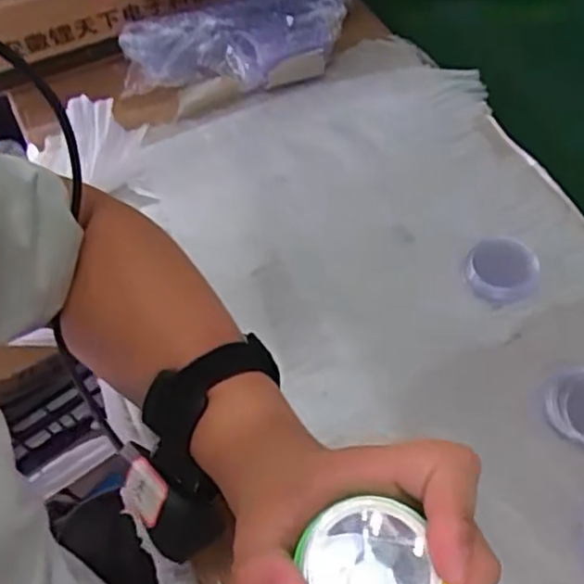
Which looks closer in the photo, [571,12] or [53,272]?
[53,272]

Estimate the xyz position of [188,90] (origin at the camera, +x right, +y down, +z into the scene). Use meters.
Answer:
(-0.083, -0.162, 0.562)

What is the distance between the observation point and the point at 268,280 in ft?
1.559

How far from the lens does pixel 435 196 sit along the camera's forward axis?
1.680 feet

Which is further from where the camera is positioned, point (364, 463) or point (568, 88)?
point (568, 88)

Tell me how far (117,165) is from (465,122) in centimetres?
27.2

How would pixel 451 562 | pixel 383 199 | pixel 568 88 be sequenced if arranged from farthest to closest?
1. pixel 568 88
2. pixel 383 199
3. pixel 451 562

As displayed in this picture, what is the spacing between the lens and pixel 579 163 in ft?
3.178

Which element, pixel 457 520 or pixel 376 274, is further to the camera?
pixel 376 274

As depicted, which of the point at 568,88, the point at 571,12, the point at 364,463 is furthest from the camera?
the point at 568,88

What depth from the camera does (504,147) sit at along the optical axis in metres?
0.535

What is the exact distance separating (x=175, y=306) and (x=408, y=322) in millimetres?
160

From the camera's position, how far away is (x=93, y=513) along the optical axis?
0.488 meters

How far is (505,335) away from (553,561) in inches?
5.42

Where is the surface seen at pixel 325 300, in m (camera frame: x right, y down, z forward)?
(0.023, 0.006, 0.464)

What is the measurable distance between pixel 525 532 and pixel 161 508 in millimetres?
195

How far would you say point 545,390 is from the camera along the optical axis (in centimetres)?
41.5

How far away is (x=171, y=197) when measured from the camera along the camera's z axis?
0.520 metres

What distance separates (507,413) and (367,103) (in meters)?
0.287

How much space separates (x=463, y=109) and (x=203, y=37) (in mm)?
217

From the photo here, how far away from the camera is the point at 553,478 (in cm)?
39.1

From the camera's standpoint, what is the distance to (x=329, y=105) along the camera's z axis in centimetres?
57.5

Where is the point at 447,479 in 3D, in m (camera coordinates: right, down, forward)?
(0.052, 0.062, 0.233)
